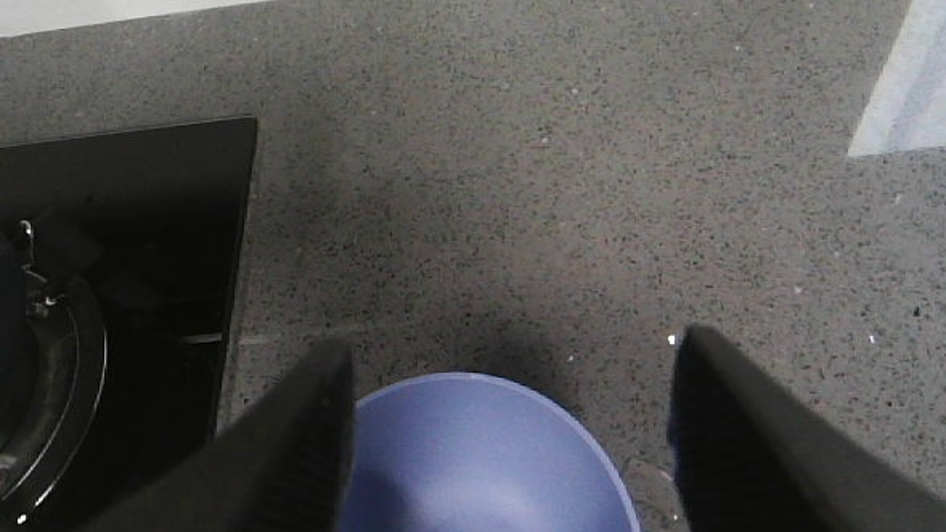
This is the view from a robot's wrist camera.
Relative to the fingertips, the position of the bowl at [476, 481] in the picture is lower.
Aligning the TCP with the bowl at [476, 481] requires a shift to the left.
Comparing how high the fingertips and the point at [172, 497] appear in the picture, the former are higher.
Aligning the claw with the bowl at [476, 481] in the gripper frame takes 0.7 in left and 7.3 in down.
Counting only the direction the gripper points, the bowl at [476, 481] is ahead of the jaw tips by 7.4 in.
